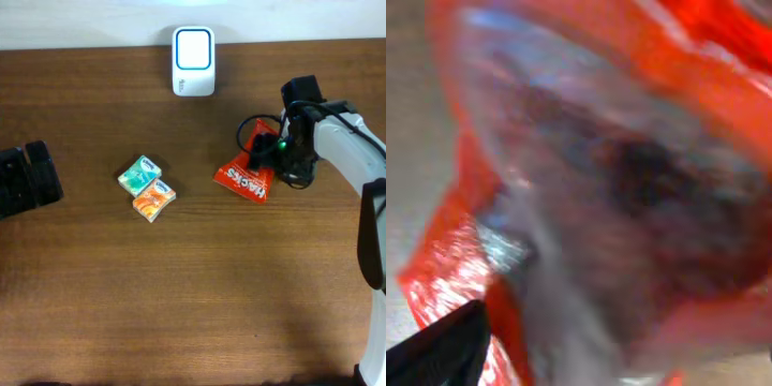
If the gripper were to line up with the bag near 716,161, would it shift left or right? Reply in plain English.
Measured against the claw, the bag near 716,161 lies right.
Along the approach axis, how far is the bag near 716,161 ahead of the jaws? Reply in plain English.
Depth-wise, along the approach, the bag near 716,161 lies in front of the fingers by 1.8 centimetres.
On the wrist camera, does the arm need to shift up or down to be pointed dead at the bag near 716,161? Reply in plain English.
In the wrist camera image, pointing straight at the bag near 716,161 requires the gripper to move up.
